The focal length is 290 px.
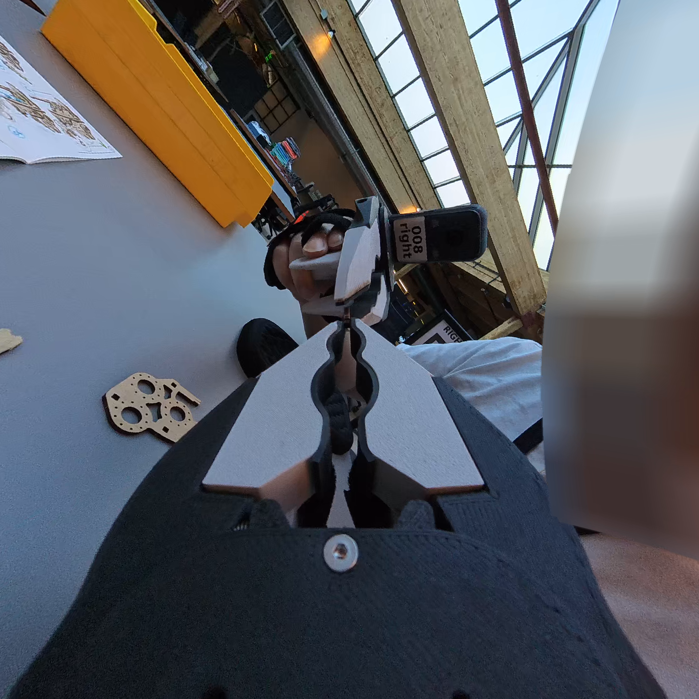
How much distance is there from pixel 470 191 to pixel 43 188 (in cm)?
527.0

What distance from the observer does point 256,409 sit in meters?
0.084

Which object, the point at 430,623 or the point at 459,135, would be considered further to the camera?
the point at 459,135

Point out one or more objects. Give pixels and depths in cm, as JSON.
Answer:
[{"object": "instruction booklet", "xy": [38, 113], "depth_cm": 23.7}]

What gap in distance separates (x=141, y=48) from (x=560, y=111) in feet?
22.240

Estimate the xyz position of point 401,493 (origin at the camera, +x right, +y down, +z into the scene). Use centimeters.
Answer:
(1.2, 3.3, 6.7)

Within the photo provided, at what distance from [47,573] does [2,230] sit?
170 millimetres

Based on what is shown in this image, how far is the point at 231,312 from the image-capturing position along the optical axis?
323 millimetres

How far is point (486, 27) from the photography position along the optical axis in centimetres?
434.2

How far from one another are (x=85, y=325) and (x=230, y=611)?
18.3 cm

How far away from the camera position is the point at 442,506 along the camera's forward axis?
6.1 cm

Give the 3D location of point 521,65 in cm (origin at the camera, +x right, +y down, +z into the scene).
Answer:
(212.8, -351.4, 362.7)

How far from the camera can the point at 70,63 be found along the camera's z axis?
349mm

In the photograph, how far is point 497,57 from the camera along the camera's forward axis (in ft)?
14.876

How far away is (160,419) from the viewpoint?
16.4cm

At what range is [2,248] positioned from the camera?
0.488 ft

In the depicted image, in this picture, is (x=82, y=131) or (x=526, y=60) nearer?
(x=82, y=131)

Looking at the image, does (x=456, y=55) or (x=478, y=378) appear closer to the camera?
(x=478, y=378)
